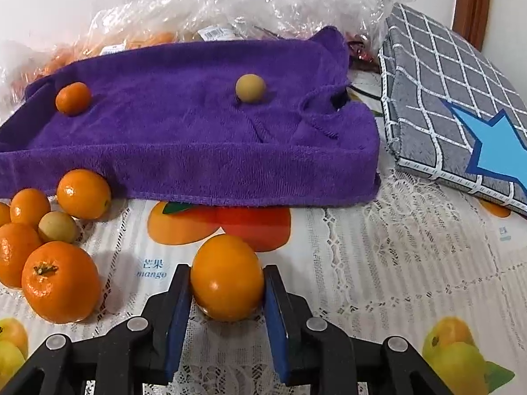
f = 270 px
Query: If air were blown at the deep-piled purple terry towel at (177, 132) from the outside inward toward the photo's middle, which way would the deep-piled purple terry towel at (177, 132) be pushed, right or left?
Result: right
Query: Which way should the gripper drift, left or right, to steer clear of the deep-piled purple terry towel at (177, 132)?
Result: right
